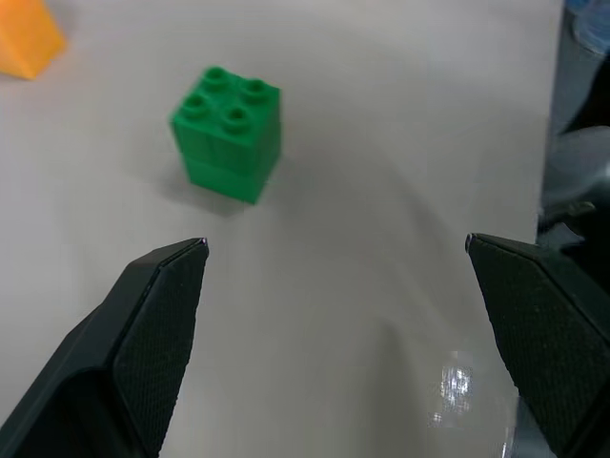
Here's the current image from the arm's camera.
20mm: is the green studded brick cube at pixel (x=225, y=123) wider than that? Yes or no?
yes

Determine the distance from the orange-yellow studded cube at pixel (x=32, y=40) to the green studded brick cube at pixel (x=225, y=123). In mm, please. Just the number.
131

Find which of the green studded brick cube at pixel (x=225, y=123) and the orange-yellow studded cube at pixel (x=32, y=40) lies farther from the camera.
orange-yellow studded cube

